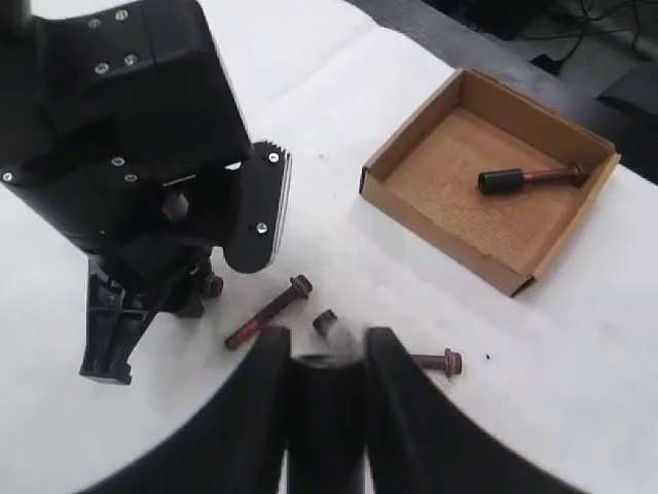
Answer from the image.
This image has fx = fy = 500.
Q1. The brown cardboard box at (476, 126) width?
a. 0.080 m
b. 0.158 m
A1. b

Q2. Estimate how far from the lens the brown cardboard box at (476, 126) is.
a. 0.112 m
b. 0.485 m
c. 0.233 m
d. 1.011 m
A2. b

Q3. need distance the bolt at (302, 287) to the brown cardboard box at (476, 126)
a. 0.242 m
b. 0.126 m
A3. a

